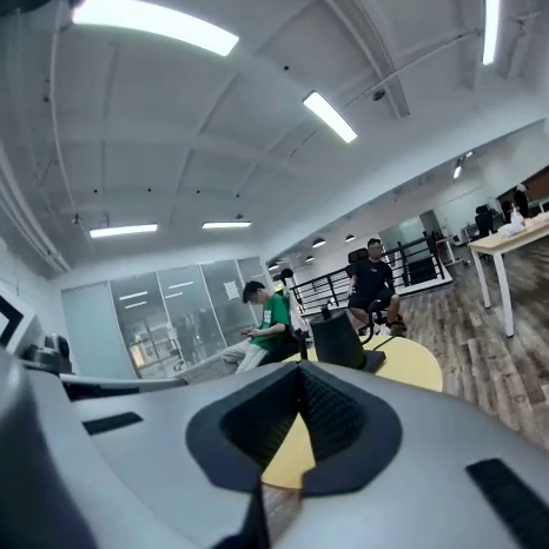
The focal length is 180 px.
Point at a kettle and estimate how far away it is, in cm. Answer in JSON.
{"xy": [336, 336], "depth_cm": 44.7}
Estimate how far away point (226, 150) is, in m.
2.760
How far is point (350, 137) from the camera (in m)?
2.277
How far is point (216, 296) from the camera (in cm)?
442.9
